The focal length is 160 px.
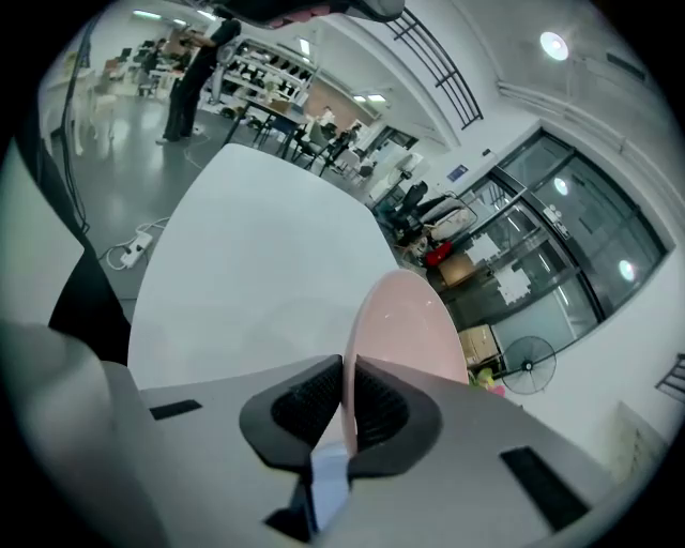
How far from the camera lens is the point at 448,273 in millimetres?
3308

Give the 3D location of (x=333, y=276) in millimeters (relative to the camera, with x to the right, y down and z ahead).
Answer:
(-28, -1, 337)

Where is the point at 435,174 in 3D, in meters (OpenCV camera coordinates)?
(2.371, -2.752, 3.646)

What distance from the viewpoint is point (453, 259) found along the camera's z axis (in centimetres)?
328.6

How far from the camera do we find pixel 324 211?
1.478ft

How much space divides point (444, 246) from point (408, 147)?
4514 mm

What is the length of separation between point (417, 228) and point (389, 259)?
3.288 meters

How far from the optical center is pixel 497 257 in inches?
99.74

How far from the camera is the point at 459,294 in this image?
3.030m

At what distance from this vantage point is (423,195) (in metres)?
2.532

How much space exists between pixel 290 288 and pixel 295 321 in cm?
5.7

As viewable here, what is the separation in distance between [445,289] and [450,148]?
3805 millimetres

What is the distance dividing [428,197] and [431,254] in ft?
5.533

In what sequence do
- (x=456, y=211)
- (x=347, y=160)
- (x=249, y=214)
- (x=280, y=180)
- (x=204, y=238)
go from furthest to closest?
(x=347, y=160) > (x=456, y=211) > (x=280, y=180) > (x=249, y=214) > (x=204, y=238)

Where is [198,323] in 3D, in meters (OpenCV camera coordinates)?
(-0.175, 0.055, 0.149)

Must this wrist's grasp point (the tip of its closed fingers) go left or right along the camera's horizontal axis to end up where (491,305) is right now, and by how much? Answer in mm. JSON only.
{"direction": "right", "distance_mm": 2759}

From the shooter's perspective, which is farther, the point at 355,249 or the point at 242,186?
the point at 355,249

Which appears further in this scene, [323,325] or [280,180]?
[280,180]

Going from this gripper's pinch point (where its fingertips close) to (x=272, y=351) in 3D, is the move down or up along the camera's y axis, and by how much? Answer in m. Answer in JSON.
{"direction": "down", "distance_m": 0.044}

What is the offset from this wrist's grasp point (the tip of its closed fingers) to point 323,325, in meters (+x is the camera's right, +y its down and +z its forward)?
(-0.031, 0.028, 0.155)

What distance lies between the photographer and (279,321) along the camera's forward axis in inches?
8.63

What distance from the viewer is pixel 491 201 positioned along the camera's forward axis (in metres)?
2.766

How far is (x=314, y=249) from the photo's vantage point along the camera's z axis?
1.123ft

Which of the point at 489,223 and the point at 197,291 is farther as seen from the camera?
the point at 489,223

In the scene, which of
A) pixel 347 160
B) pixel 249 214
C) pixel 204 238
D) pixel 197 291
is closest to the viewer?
pixel 197 291

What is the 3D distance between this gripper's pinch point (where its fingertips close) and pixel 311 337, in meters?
0.144

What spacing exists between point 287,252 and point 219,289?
13.8 cm
